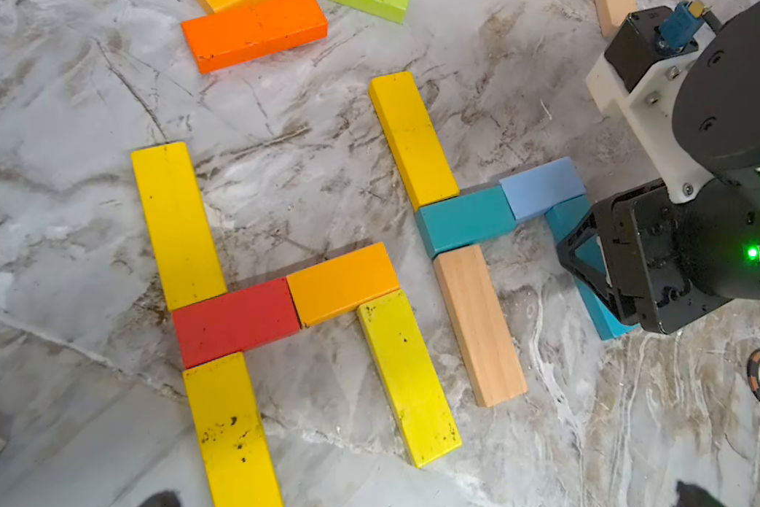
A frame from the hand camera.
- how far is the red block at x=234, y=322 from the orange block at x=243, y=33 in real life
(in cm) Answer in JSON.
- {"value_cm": 18}
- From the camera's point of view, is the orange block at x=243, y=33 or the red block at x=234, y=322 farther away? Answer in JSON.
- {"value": "orange block"}
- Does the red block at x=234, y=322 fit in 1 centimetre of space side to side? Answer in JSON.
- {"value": false}
